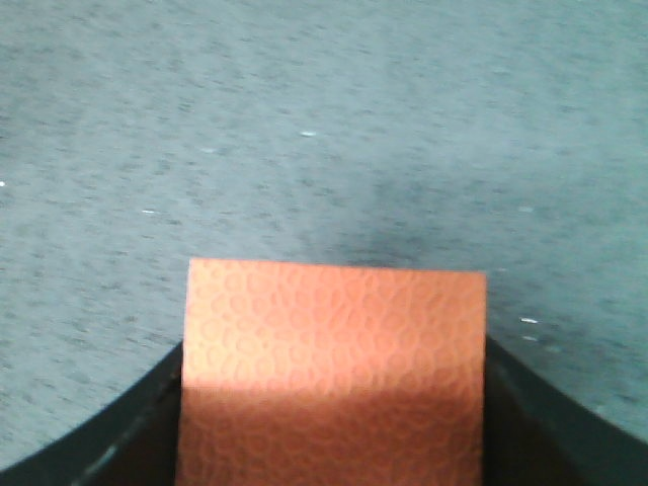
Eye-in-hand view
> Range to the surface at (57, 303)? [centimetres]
23.7 centimetres.
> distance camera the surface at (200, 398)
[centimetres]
9.5 centimetres.
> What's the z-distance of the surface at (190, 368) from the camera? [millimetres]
97 millimetres.
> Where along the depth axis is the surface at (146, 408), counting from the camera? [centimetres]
8.1 centimetres.
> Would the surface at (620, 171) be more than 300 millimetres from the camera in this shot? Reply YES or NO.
NO.
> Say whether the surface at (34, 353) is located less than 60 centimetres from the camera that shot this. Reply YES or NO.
YES.
